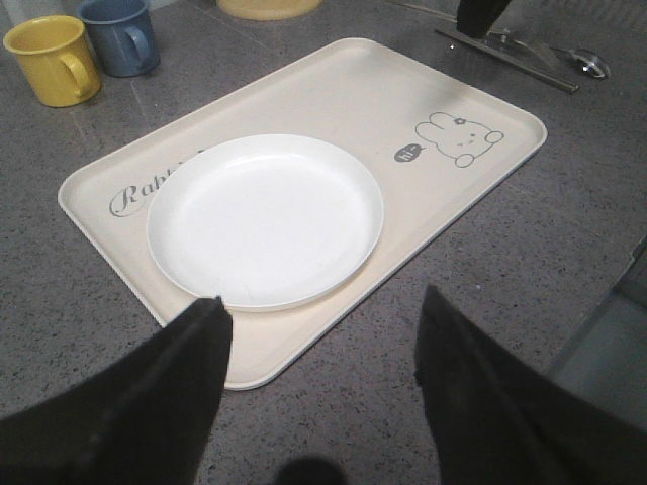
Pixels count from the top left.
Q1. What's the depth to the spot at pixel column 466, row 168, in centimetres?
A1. The spot at pixel column 466, row 168 sits about 44.3 centimetres away.

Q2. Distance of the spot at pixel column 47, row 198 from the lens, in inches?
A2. Roughly 17.0 inches.

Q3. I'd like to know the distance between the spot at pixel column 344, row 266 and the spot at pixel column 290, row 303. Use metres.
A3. Around 0.051 metres, point to point.

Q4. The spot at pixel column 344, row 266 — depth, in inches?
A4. That's 14.4 inches.

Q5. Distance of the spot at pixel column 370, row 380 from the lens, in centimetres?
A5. 31.4 centimetres.

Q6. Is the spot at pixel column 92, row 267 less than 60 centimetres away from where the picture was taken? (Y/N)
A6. Y

